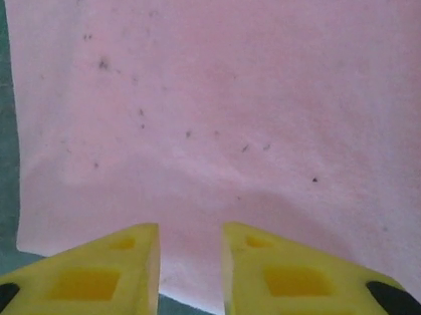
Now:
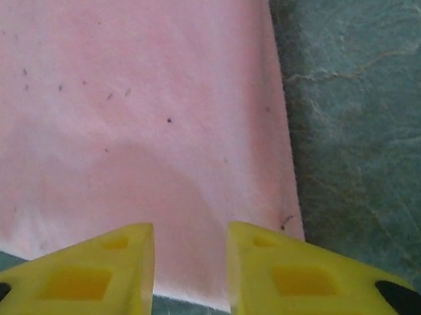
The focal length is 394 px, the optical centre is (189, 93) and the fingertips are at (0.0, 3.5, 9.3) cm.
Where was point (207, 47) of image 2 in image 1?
[366, 120]
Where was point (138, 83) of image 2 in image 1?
[279, 141]
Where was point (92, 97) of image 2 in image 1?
[224, 147]
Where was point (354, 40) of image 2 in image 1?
out of view
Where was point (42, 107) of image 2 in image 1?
[163, 148]
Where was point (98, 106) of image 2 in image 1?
[231, 156]
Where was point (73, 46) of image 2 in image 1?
[204, 96]
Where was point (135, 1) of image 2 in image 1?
[276, 61]
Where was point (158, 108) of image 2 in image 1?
[302, 167]
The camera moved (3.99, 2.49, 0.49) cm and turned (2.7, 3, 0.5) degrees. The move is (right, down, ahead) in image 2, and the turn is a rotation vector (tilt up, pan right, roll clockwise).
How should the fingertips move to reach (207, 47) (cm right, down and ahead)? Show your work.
Same point in image 1: (366, 120)
Lens distortion: small
With the camera's turn undone = (366, 120) rotated by (-2.7, -3, -0.5) degrees = (343, 137)
Shift in x = 343 − 207 = 136 px
Pixels from centre = 343 − 189 = 154 px
Depth = (focal length × move right − pixels from centre × move ahead) / shift = (394 × 3.99 − 154 × 0.49) / 136 = (1572.06 − 75.46) / 136 = 1496.6 / 136 = 11.0 cm
Right of the camera = (x − centre x) × depth / focal length = (207 − 189) × 11.0 / 394 = 0.5 cm
Down from the camera = (y − centre y) × depth / focal length = (47 − 93) × 11.0 / 394 = -1.3 cm
Offset = (right, down, depth) − fingertips = (0.5, -1.3, 11.0) − (0.0, 3.5, 9.3) = (0.5, -4.8, 1.7) cm
Between the fingers? no
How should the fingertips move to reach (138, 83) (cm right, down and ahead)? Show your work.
Same point in image 1: (279, 141)
Lens distortion: small
With the camera's turn undone = (279, 141) rotated by (-2.7, -3, -0.5) degrees = (259, 159)
Shift in x = 259 − 138 = 121 px
Pixels from centre = 259 − 189 = 70 px
Depth = (focal length × move right − pixels from centre × move ahead) / shift = (394 × 3.99 − 70 × 0.49) / 121 = (1572.06 − 34.3) / 121 = 1537.76 / 121 = 12.7 cm
Right of the camera = (x − centre x) × depth / focal length = (138 − 189) × 12.7 / 394 = -1.6 cm
Down from the camera = (y − centre y) × depth / focal length = (83 − 93) × 12.7 / 394 = -0.3 cm
Offset = (right, down, depth) − fingertips = (-1.6, -0.3, 12.7) − (0.0, 3.5, 9.3) = (-1.6, -3.8, 3.4) cm
Between the fingers? no
